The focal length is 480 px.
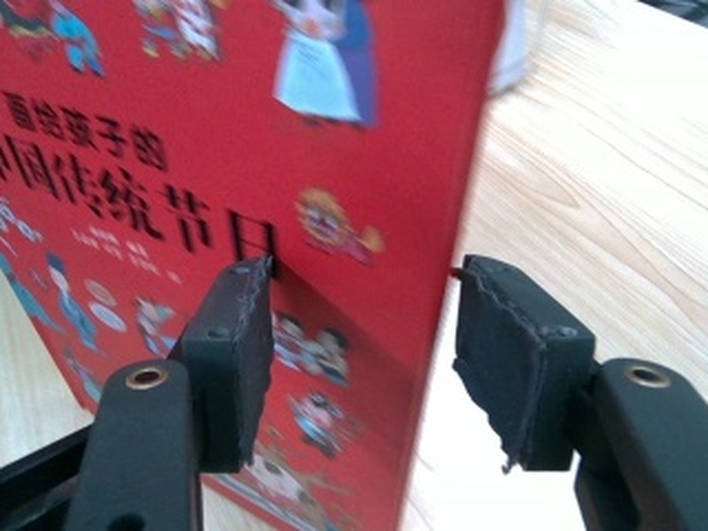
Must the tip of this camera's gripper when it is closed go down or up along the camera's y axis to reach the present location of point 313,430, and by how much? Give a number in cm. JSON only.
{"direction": "down", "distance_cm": 4.6}

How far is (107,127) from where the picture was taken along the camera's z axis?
4.00 inches

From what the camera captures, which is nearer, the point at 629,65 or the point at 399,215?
the point at 399,215

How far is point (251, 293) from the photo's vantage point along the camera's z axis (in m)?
0.081

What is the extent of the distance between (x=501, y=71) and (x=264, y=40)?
0.985 ft

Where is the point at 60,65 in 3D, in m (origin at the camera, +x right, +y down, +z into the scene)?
(-0.061, -0.042, 0.096)

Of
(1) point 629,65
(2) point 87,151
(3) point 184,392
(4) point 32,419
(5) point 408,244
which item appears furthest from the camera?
(1) point 629,65

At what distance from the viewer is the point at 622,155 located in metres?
0.300

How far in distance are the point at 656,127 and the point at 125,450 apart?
35.1cm

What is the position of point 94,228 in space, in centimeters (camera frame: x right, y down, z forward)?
(-8.0, -1.1, 14.4)

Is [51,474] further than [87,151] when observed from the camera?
No

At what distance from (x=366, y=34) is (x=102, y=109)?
63 millimetres

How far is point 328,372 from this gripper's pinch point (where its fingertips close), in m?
0.025

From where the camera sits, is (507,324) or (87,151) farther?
(87,151)

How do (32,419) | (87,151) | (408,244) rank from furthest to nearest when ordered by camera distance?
(32,419), (87,151), (408,244)

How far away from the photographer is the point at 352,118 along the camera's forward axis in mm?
75

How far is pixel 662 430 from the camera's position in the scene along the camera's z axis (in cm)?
5.7

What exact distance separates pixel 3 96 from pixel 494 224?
0.783 ft

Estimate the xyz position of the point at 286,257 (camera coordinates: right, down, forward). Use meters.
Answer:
(-0.014, -0.002, 0.098)

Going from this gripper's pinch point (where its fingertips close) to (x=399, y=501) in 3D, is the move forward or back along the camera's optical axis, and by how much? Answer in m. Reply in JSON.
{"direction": "forward", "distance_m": 0.039}

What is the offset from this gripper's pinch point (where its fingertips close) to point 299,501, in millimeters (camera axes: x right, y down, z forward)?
(-23, 84, 71)

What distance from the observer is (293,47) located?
7.3cm

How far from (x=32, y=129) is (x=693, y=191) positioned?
1.041 ft

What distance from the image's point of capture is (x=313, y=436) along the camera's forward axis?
15.4 centimetres

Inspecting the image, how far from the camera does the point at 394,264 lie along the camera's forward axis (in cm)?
8.6

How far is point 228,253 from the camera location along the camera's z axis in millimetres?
108

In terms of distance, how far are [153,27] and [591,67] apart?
1.146ft
